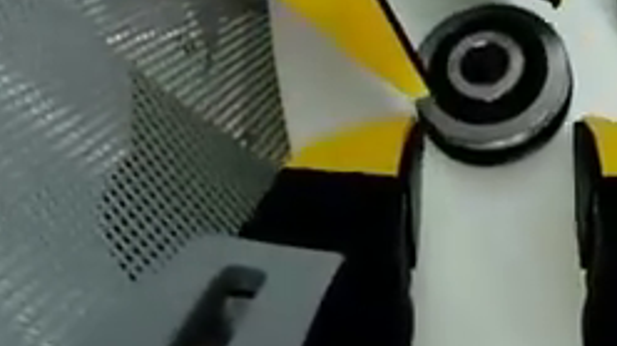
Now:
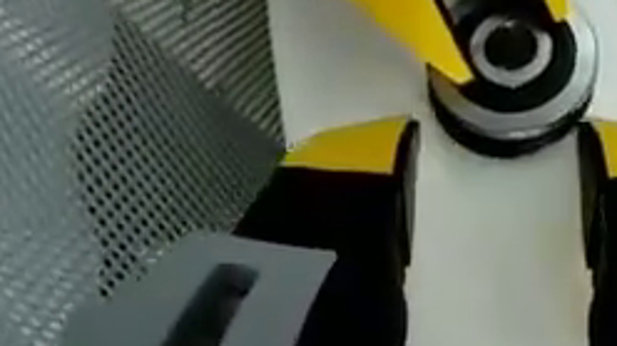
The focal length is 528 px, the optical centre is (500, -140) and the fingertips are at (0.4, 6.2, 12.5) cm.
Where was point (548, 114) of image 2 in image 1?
[526, 122]
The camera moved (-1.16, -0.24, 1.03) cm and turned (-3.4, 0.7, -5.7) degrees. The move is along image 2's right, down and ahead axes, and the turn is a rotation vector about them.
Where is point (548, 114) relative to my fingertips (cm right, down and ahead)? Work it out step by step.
In image 1: (526, 122)
Lens distortion: significant, but it mostly cancels in the depth
Corrected for the turn = (526, 122) rotated by (3.4, -0.7, 5.7) degrees = (495, 85)
Parallax in x = 495 - 548 = -53 px
Pixels from centre = 495 - 500 = -5 px
Depth = (focal length * move right - pixels from centre * move ahead) / parallax = (528 * (-1.16) - (-5) * 1.03) / (-53) = (-612.48 - (-5.15)) / (-53) = -607.33 / (-53) = 11.5 cm
Right of the camera: about 1.1 cm
Down from the camera: about 6.0 cm
Offset = (right, down, depth) - fingertips = (1.1, 6.0, 11.5) - (0.4, 6.2, 12.5) = (0.7, -0.2, -1.0) cm
Between the fingers? yes
